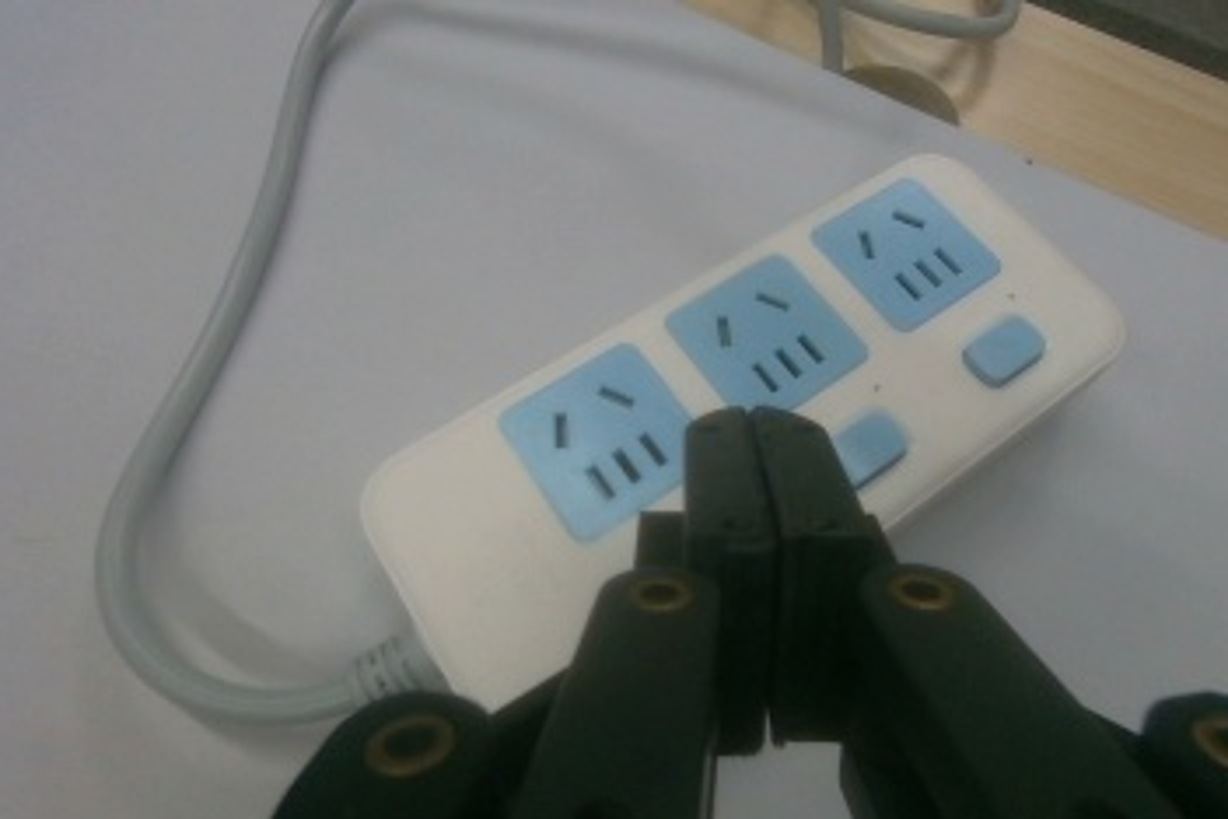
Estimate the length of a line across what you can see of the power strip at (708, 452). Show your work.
Physical size ≈ 16.4 cm
Endpoints: (416, 622), (1055, 251)
Size in pixels = √((1055 − 416)² + (622 − 251)²) = 739 px
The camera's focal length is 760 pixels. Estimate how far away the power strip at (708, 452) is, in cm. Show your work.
Distance = focal length × physical size ÷ size in pixels = 760 × 16.4 ÷ 739 = 16.9 cm
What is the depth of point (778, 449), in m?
0.096
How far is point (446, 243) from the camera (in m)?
0.212
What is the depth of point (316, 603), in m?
0.171
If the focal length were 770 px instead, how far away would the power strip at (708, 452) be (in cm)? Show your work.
Distance = focal length × physical size ÷ size in pixels = 770 × 16.4 ÷ 739 = 17.1 cm
